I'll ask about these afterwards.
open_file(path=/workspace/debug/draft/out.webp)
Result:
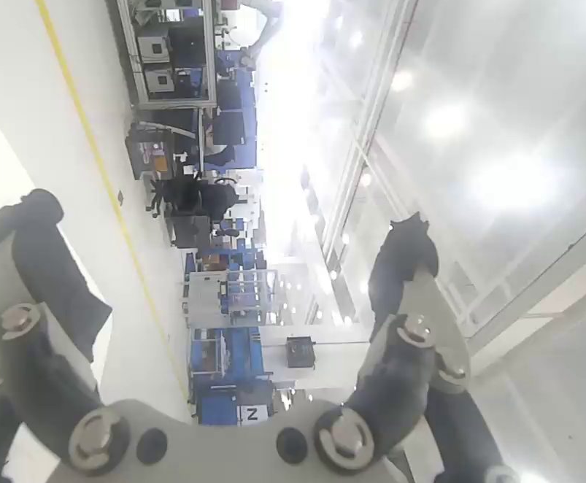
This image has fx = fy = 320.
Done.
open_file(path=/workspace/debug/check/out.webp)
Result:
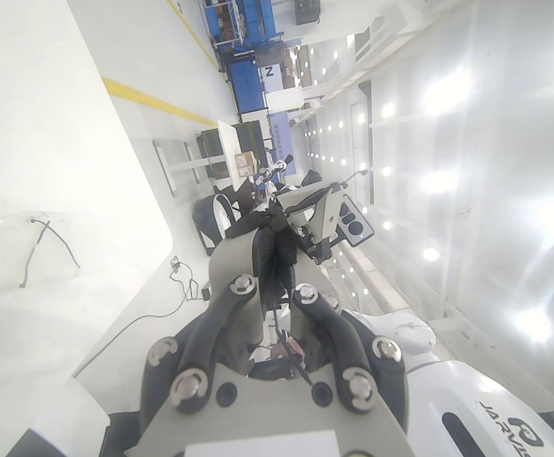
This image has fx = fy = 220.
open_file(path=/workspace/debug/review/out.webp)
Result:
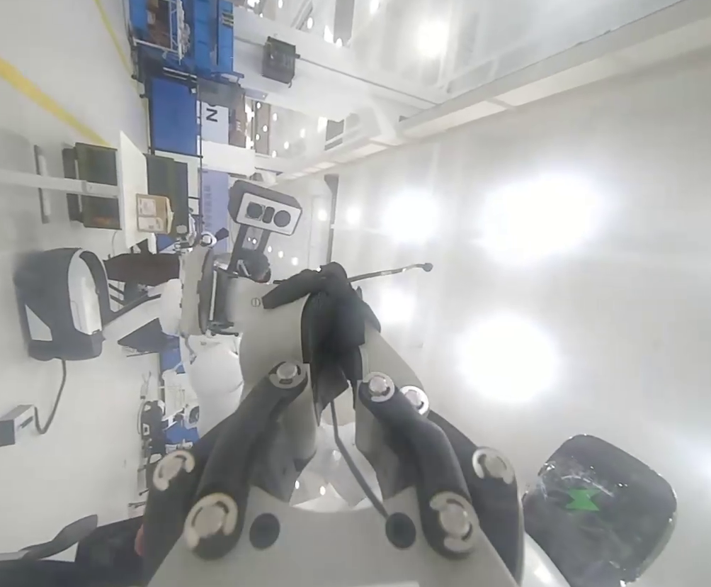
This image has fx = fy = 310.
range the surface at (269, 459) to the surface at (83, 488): 11.6 ft.
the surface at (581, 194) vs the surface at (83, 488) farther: The surface at (581, 194).
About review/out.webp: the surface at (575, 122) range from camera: 13.6 ft.
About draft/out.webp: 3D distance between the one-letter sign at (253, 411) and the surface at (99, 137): 20.2 ft.
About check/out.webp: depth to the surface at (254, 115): 19.2 ft.
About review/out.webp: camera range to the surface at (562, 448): 1.8 ft.
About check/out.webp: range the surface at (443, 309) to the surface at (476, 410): 16.2 ft.
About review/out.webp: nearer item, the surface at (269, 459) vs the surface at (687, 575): The surface at (269, 459).
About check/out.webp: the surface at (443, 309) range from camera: 13.5 ft.
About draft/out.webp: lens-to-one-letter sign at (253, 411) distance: 22.1 ft.
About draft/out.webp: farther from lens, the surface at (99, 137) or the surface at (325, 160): The surface at (325, 160).
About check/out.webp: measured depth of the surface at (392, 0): 13.2 ft.
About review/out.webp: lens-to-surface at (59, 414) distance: 6.7 ft.
